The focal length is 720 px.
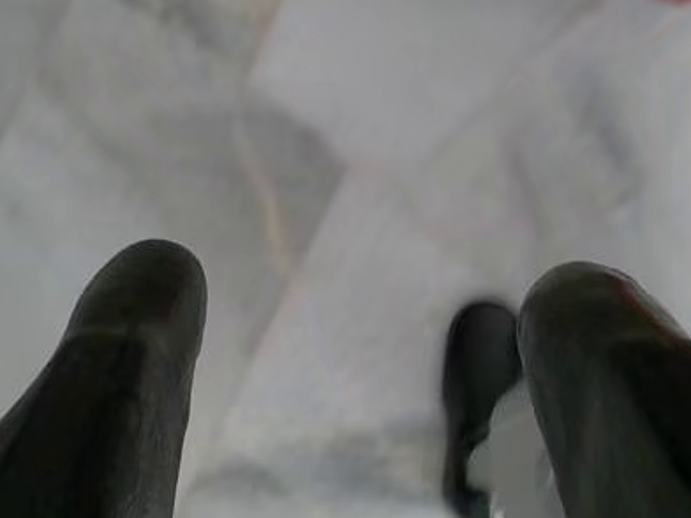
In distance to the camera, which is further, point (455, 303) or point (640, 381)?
point (455, 303)

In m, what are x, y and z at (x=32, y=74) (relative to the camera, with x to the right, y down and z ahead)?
(-0.318, -0.187, 0.709)

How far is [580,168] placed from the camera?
25.07 inches

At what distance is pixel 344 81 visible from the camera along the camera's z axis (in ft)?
2.153

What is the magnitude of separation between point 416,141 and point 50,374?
0.598 m

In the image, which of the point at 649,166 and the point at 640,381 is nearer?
the point at 640,381

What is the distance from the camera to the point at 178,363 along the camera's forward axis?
0.088 metres

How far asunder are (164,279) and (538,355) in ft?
0.168

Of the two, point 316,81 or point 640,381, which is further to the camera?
point 316,81

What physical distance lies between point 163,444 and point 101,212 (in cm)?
63.4

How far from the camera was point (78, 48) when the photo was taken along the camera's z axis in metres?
0.697

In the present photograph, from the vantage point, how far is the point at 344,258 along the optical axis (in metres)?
0.646

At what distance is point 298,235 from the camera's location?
0.651m

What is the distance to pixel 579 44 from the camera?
643mm

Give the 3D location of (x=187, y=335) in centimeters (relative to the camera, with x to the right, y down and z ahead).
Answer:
(-2.1, 1.0, 9.4)

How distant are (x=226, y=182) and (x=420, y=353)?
23.6 centimetres

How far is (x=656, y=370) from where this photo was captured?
0.239ft

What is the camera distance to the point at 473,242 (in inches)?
25.14

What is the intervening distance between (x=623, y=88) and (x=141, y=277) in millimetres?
629

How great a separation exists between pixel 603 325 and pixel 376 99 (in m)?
0.589

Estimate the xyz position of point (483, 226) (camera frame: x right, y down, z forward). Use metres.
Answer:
(0.121, -0.028, 0.639)
